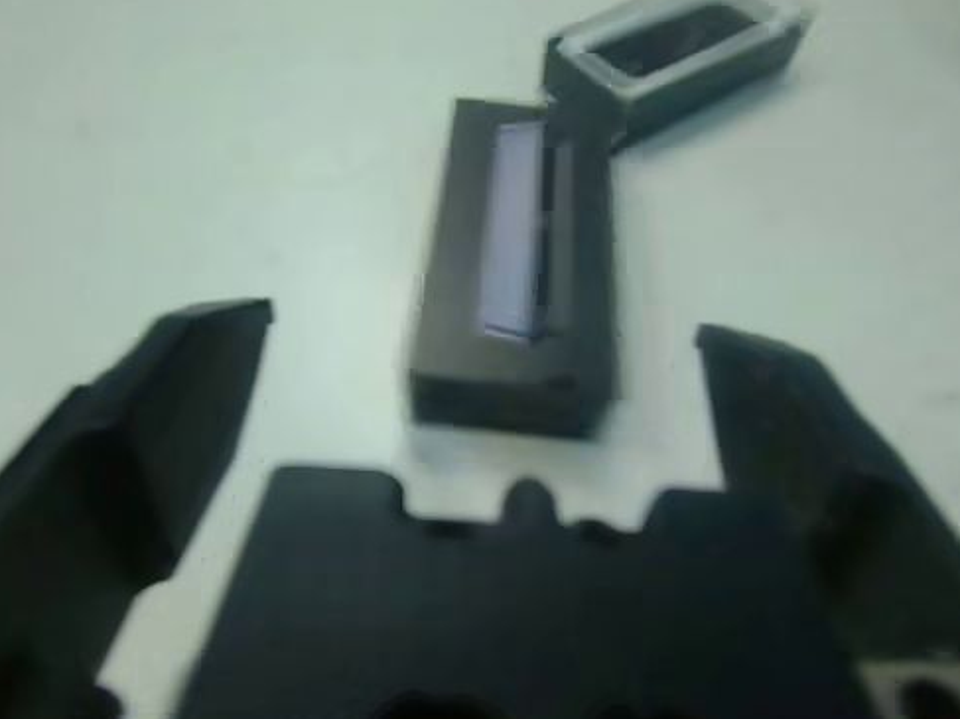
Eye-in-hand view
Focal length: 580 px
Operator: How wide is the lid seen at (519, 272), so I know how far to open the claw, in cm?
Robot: roughly 5.0 cm
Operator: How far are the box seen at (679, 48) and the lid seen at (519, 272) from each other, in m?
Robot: roughly 0.133 m
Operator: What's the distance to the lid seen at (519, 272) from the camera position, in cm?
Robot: roughly 15.7 cm
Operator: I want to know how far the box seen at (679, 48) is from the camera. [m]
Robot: roughly 0.222 m
